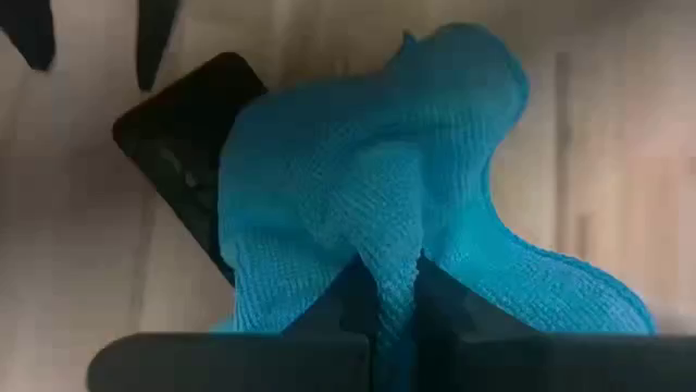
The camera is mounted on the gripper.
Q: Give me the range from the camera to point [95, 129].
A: Around 16.7 cm.
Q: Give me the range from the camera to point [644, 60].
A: Around 23.0 cm.
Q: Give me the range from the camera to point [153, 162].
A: Around 16.9 cm.
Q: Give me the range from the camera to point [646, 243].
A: Around 21.9 cm.
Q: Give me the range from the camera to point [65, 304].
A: Around 16.0 cm.
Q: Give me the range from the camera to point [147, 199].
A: Around 16.9 cm.
